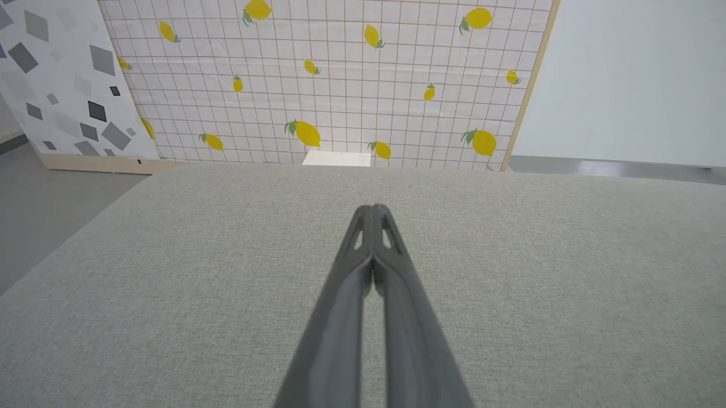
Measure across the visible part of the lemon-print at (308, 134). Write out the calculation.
Physical size ≈ 12.0 cm
Edge pixels: (289, 121), (319, 142)
Size in pixels = √((319 - 289)² + (142 - 121)²) = 37 px
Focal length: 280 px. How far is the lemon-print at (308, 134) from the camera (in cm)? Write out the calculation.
Depth = focal length × physical size / size in pixels = 280 × 12.0 / 37 = 90.8 cm
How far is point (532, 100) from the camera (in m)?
0.99
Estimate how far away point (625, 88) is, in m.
0.94
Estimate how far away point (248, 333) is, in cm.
21.4
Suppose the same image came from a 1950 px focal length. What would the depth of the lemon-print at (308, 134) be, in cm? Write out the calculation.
Depth = focal length × physical size / size in pixels = 1950 × 12.0 / 37 = 632.4 cm
